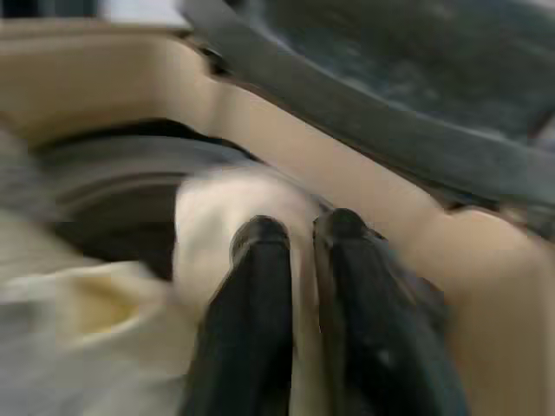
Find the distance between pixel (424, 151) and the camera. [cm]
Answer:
32.2cm
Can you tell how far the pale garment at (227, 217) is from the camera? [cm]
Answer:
11.1cm
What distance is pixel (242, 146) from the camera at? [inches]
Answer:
16.6in
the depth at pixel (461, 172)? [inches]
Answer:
12.1in
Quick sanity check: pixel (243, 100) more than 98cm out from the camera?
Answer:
no
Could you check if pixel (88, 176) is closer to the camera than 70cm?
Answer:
yes
